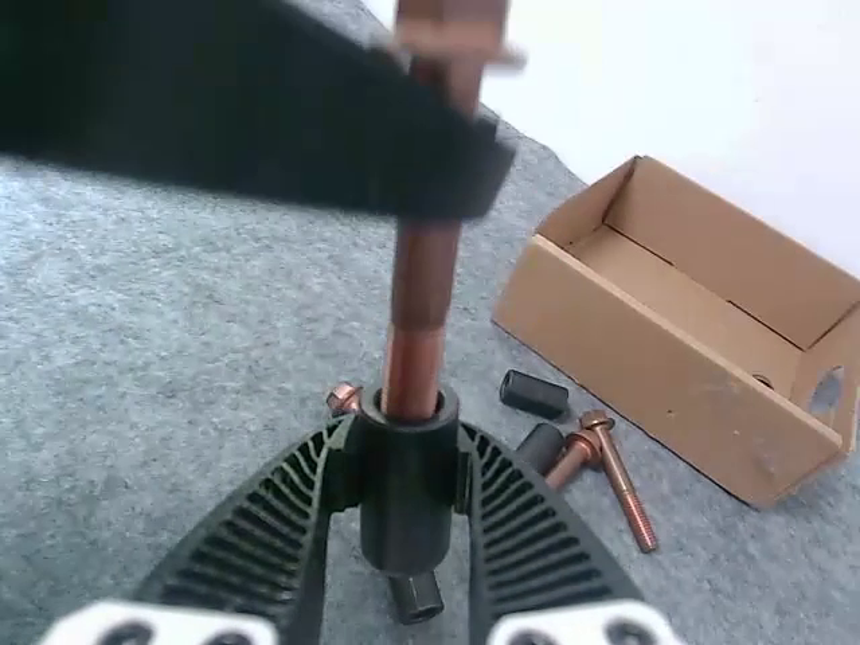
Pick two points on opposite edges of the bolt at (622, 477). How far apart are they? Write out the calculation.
Real span ≈ 7.3 cm
Edges: (591, 411), (656, 547)
Span in the image = √((656 - 591)² + (547 - 411)²) = 151 px
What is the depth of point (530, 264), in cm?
34.3
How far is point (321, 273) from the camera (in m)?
0.362
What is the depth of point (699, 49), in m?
0.452
